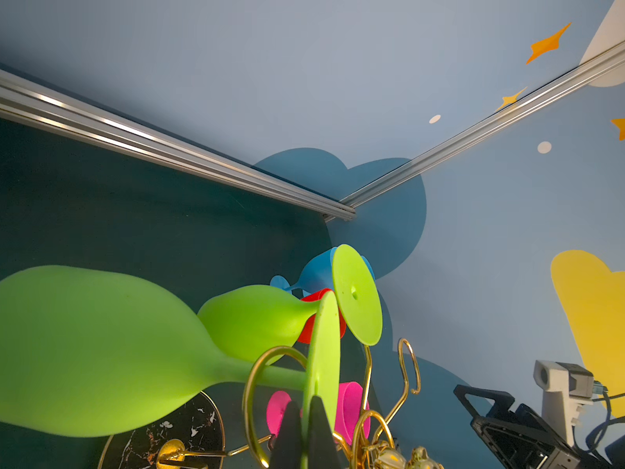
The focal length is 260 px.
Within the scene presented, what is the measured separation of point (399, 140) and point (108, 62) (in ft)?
1.90

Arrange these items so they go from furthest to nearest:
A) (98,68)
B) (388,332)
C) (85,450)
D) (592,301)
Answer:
(388,332), (592,301), (98,68), (85,450)

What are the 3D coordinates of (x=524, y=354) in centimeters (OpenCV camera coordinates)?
(53.0, 28.2, 66.2)

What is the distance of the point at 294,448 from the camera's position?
2.63 inches

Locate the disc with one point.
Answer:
(324, 357)

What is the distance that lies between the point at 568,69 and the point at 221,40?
725 mm

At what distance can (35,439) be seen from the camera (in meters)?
0.23

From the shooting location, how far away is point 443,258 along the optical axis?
774 mm

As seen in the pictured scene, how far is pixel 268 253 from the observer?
60.4cm

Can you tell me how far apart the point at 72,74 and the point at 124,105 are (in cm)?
5.8

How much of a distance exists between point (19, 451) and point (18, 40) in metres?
0.36

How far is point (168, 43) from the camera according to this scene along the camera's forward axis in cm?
30.8

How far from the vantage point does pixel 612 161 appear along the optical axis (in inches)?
24.08

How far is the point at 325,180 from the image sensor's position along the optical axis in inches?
30.02

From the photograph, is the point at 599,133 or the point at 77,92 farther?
the point at 599,133

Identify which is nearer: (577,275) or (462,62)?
(462,62)

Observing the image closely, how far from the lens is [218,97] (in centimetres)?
39.4

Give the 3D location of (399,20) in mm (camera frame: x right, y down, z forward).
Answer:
(114, -262, 382)
